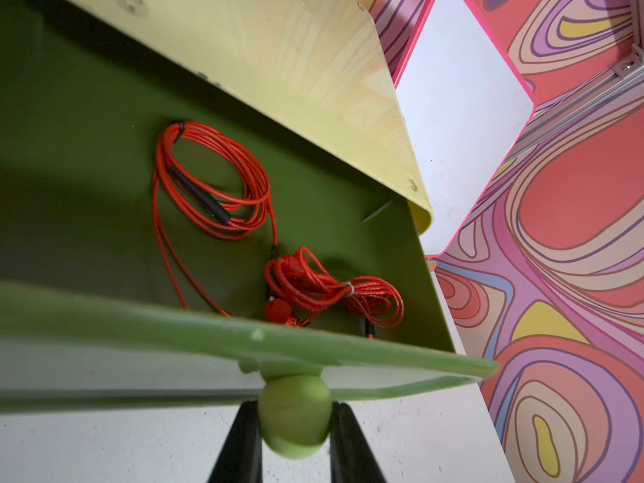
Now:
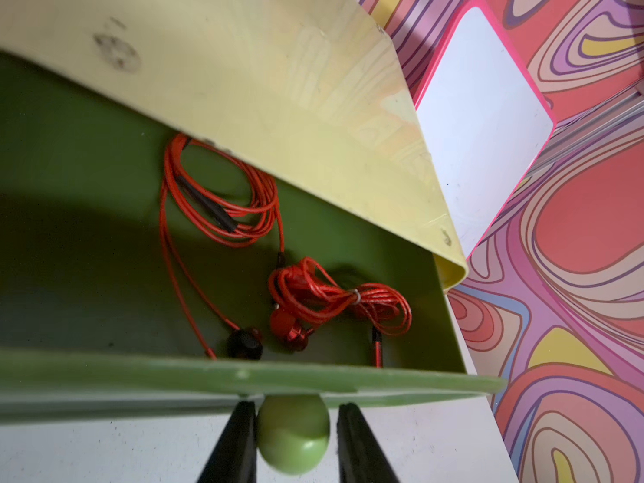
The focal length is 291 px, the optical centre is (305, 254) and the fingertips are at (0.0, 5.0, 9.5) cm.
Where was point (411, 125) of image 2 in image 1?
[391, 101]
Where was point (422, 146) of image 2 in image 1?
[403, 126]
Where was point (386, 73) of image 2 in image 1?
[372, 56]
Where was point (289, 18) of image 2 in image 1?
out of view
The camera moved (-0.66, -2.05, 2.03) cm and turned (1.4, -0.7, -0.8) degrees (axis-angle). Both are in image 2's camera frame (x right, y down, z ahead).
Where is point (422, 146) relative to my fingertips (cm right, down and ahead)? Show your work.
Match in image 1: (403, 126)
Lens distortion: small, but non-square pixels can throw off triangulation
Estimated depth ≈ 16.9 cm
Right of the camera ≈ 6.8 cm
Down from the camera ≈ -5.9 cm
From the fingertips = (right, down, depth) - fingertips = (6.8, -5.9, 16.9) - (0.0, 5.0, 9.5) = (6.8, -10.9, 7.4) cm
Between the fingers? no
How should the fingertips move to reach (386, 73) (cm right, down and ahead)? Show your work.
Match in image 1: (372, 56)
Lens distortion: small
With the camera's turn undone = (372, 56) rotated by (-1.4, 0.7, 0.8) degrees = (377, 67)
Disparity in x = 377 - 386 = -9 px, too small to triangulate
Estimated depth ≈ 17.8 cm
Right of the camera ≈ 4.9 cm
Down from the camera ≈ -10.3 cm
From the fingertips = (right, down, depth) - fingertips = (4.9, -10.3, 17.8) - (0.0, 5.0, 9.5) = (4.9, -15.3, 8.3) cm
Between the fingers? no
